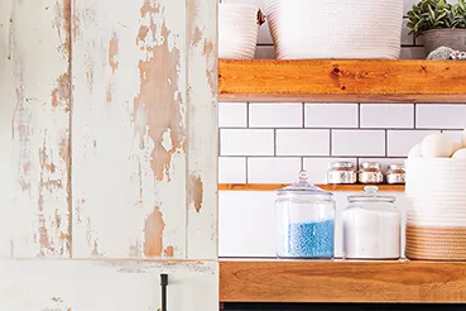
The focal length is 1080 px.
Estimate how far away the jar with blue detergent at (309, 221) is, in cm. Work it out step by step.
Endpoints: (303, 172), (303, 259)
True size ~ 19.5 cm
Size in the image = 259 - 172 = 87 px
Depth = focal length * true size / size in the image = 1080 * 19.5 / 87 = 242.1 cm
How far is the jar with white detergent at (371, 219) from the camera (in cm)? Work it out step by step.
Endpoints: (371, 187), (371, 260)
True size ~ 16.0 cm
Size in the image = 260 - 187 = 73 px
Depth = focal length * true size / size in the image = 1080 * 16.0 / 73 = 236.7 cm
